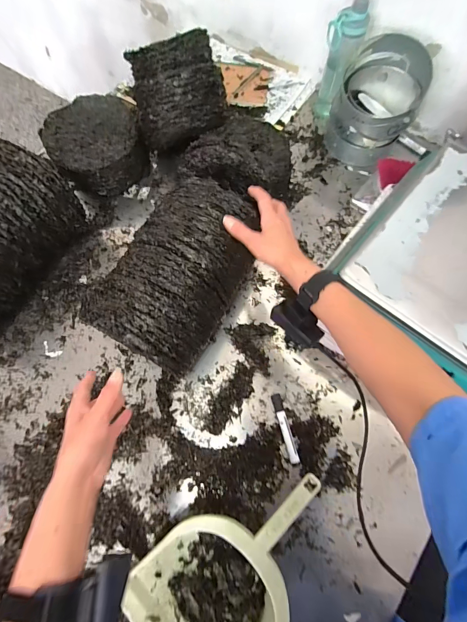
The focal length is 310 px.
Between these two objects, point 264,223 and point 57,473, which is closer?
point 57,473

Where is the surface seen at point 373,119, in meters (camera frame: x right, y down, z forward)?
(0.311, -0.426, 0.691)

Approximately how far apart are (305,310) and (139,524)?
479 millimetres

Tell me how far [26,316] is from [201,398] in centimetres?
43.2

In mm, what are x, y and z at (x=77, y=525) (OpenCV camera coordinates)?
(-147, 202, 294)

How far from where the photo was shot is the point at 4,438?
60.9 cm

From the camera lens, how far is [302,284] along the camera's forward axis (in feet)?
1.25

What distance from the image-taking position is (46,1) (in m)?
1.35

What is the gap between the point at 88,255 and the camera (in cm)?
73.4

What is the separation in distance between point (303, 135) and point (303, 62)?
0.23 metres

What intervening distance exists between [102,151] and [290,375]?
2.105ft

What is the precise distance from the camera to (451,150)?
1.659 ft

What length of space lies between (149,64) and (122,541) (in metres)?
1.00

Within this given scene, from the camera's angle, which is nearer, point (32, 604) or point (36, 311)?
point (32, 604)

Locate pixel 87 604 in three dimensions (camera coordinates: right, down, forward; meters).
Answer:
(-0.132, 0.265, 0.283)

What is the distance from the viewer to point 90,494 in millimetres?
315

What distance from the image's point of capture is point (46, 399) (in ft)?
2.08

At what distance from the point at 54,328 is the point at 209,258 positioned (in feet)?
1.36

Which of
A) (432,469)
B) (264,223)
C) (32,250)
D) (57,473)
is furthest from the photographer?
(32,250)

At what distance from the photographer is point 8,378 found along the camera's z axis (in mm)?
647

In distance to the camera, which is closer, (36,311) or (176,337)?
(176,337)

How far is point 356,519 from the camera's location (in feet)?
1.77

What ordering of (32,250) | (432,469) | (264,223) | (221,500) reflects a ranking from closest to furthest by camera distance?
1. (432,469)
2. (264,223)
3. (221,500)
4. (32,250)
